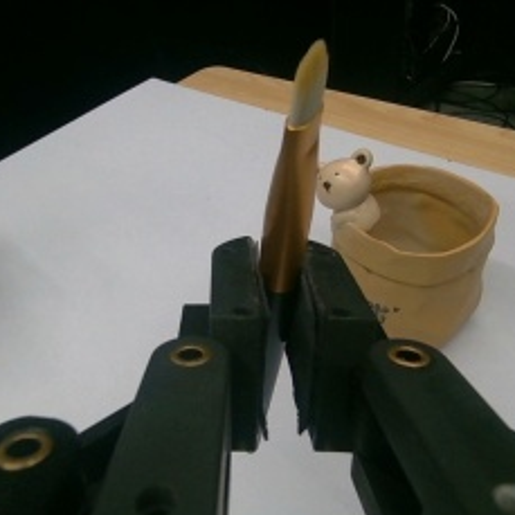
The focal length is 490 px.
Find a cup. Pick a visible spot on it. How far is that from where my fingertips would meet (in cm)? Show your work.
Where the fingertips would meet: pixel (271, 298), depth: about 11.2 cm
Cup: pixel (423, 261), depth: about 21.6 cm
Forward = object depth - fingertip depth = 21.6 - 11.2 = 10.4 cm
Right of the fingertips: about 7.6 cm
Down from the fingertips: about -1.0 cm
Distance = sqrt(forward^2 + right^2 + down^2) = sqrt(10.4^2 + 7.6^2 + (-1.0)^2) = 12.9 cm
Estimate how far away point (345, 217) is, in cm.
23.8
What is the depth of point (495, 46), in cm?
169.6
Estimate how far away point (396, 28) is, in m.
1.426
